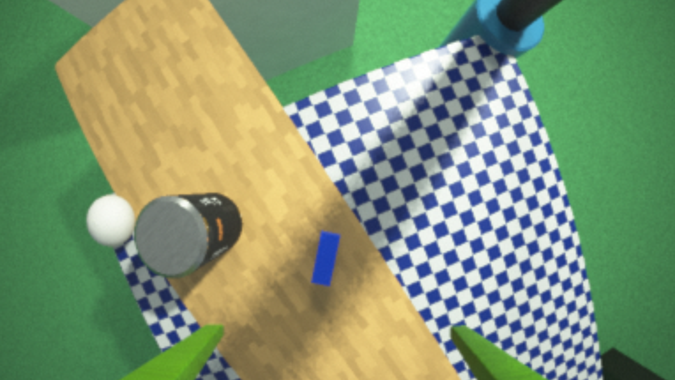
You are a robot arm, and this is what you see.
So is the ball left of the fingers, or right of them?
Left.
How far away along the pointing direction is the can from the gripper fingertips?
About 115 mm.
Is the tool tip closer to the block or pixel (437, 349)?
The block.
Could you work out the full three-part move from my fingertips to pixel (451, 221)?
124 mm to the right; 22 mm up; 239 mm forward.
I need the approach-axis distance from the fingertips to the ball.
About 183 mm.
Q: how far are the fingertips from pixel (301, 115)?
About 277 mm.
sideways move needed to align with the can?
114 mm to the left.
